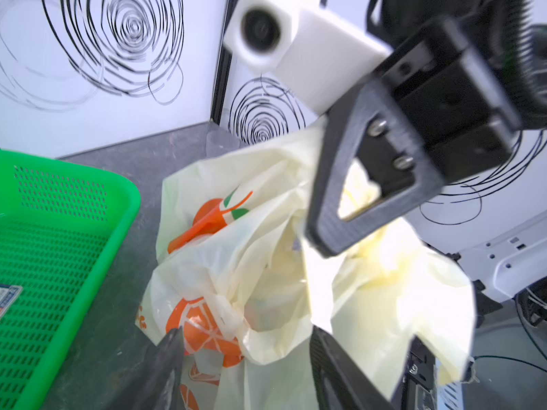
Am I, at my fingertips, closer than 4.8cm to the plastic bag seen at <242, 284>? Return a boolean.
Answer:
true
